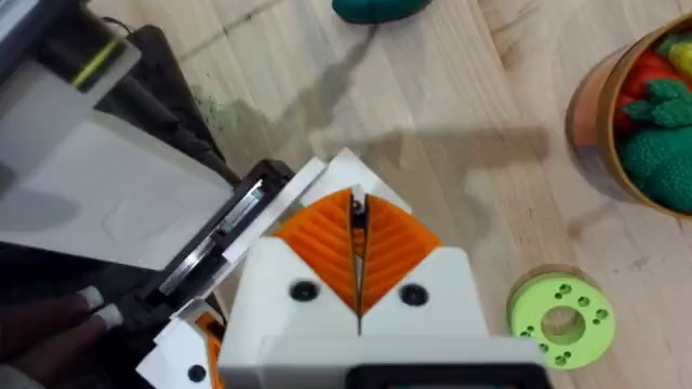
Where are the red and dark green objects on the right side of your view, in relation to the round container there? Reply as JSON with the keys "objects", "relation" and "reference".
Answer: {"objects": "red and dark green objects", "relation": "in", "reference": "round container"}
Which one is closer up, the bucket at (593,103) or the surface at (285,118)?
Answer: The bucket at (593,103) is nearer the lens.
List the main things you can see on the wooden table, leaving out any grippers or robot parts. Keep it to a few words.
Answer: Lime green ring, container of colourful objects, dark green object
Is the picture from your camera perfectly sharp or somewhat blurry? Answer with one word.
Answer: Blurry
